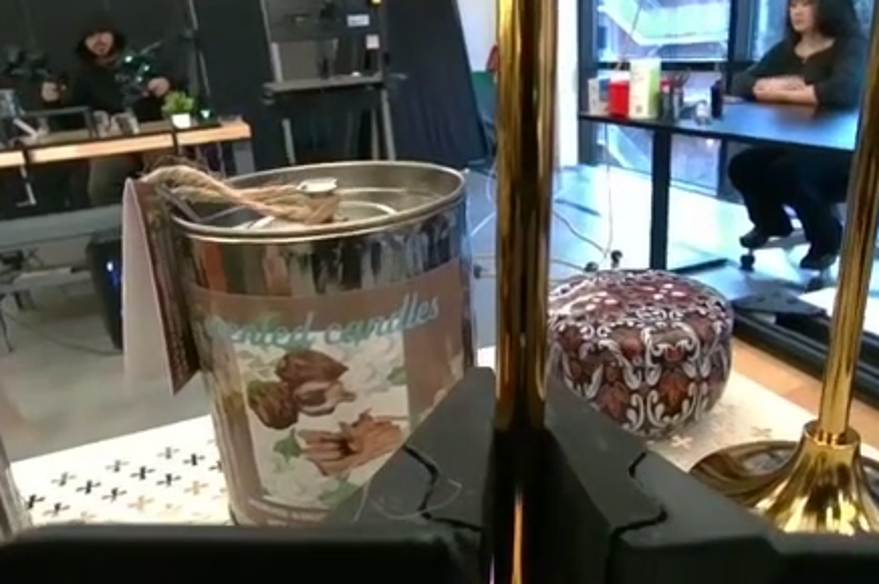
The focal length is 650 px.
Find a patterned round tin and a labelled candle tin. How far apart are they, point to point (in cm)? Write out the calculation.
Patterned round tin: at (640, 349), depth ≈ 19.1 cm
Labelled candle tin: at (325, 335), depth ≈ 14.5 cm
Gap across the image ≈ 8.4 cm
Depth gap = 19.1 - 14.5 = 4.6 cm
Distance = sqrt(gap across the image^2 + depth gap^2) = sqrt(8.4^2 + 4.6^2) = 9.6 cm
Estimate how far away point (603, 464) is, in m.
0.071
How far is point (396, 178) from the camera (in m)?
0.183
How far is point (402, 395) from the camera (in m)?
0.154
